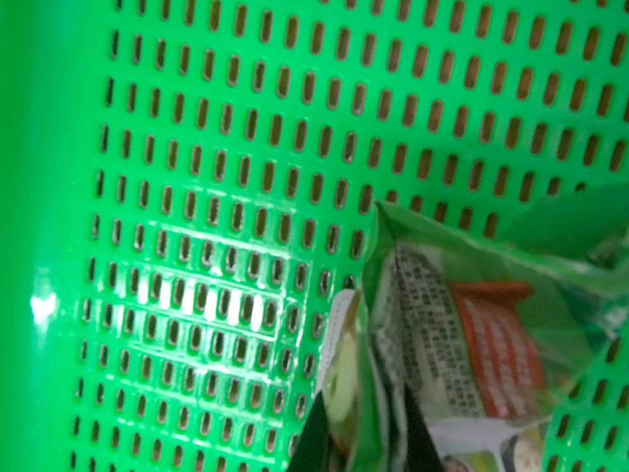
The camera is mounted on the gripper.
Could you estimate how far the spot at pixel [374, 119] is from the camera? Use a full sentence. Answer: In this image, the depth of the spot at pixel [374, 119] is roughly 10.3 cm.
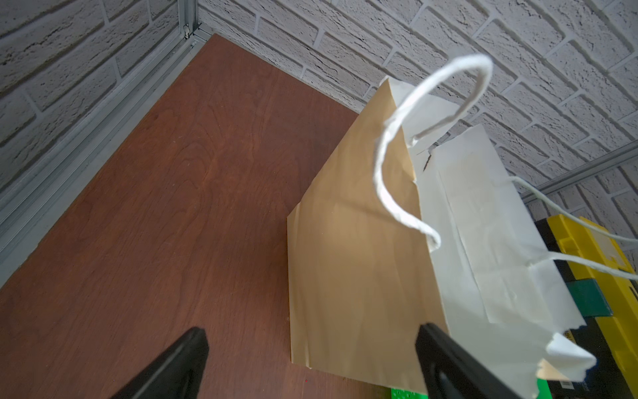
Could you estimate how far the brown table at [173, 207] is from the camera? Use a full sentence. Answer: In this image, the depth of the brown table at [173, 207] is roughly 32.3 cm.
